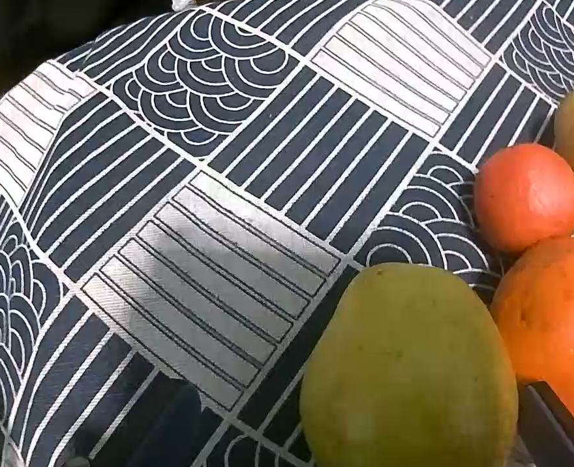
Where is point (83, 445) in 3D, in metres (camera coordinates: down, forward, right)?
(0.072, 0.116, -0.077)

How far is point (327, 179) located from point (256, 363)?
0.264 feet

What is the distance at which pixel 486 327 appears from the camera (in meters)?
0.092

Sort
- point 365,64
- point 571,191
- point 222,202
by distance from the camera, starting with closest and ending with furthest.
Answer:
point 571,191, point 222,202, point 365,64

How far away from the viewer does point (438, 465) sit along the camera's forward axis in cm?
7.5

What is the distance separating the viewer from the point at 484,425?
77 millimetres

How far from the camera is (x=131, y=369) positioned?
0.427 ft

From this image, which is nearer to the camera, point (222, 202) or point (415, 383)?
point (415, 383)

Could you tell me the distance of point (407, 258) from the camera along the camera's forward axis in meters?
0.155

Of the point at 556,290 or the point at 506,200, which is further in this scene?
the point at 506,200

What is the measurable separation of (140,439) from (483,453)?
3.15 inches

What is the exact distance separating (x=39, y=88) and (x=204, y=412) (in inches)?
7.69

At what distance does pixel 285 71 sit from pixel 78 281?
132 millimetres

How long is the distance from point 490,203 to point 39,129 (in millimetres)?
218

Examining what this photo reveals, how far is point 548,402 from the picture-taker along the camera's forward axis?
0.080 m

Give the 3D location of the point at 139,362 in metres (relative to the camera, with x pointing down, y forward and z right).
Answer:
(0.044, 0.132, -0.054)

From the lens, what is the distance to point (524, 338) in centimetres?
10.1

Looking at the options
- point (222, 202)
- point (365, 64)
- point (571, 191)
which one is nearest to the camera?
point (571, 191)

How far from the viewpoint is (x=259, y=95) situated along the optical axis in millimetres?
185

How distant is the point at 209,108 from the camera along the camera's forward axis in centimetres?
18.2

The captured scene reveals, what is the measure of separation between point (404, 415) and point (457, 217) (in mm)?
106

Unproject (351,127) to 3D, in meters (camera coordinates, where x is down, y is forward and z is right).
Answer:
(-0.049, 0.179, 0.029)

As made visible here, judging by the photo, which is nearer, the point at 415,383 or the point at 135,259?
the point at 415,383
